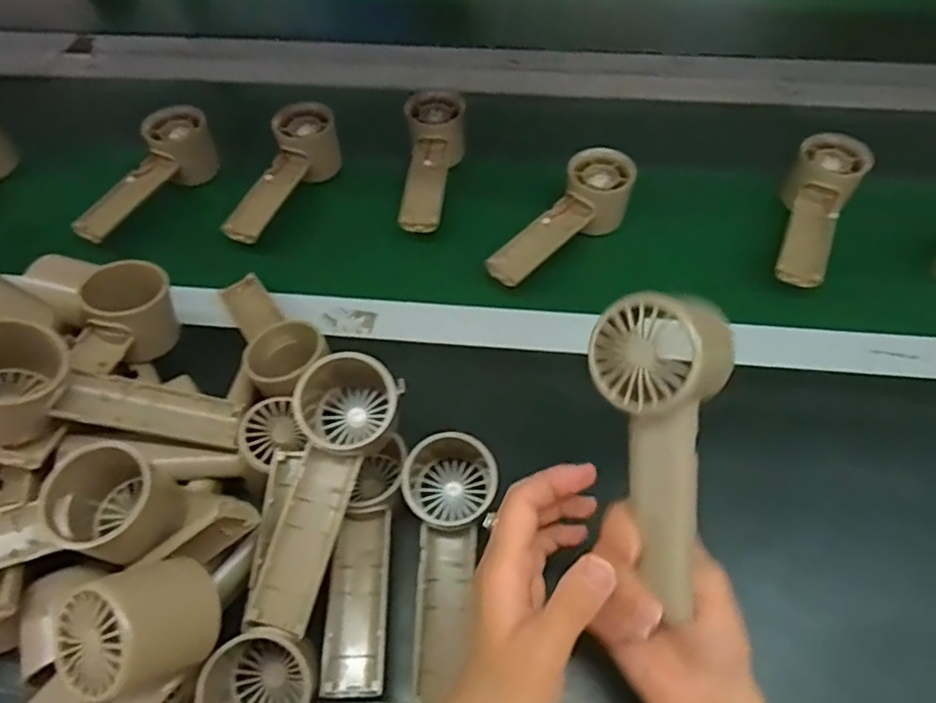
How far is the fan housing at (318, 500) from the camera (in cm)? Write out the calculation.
Edge pixels: (359, 352), (282, 630)
Physical size ≈ 17.4 cm
Size in the image = √((359 - 282)² + (630 - 352)²) = 288 px
Focal length ≈ 630 px
Depth = focal length · physical size / size in the image = 630 · 17.4 / 288 = 38.1 cm
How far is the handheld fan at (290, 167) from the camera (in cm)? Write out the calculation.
Edge pixels: (319, 102), (251, 244)
Physical size ≈ 14.8 cm
Size in the image = √((319 - 251)² + (244 - 102)²) = 157 px
Depth = focal length · physical size / size in the image = 630 · 14.8 / 157 = 59.4 cm
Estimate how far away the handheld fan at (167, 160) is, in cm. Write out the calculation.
Edge pixels: (71, 225), (215, 143)
Physical size ≈ 15.8 cm
Size in the image = √((215 - 71)² + (225 - 143)²) = 166 px
Depth = focal length · physical size / size in the image = 630 · 15.8 / 166 = 60.0 cm
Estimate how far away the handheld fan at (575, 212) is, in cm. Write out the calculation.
Edge pixels: (625, 153), (513, 287)
Physical size ≈ 15.1 cm
Size in the image = √((625 - 513)² + (287 - 153)²) = 175 px
Depth = focal length · physical size / size in the image = 630 · 15.1 / 175 = 54.4 cm
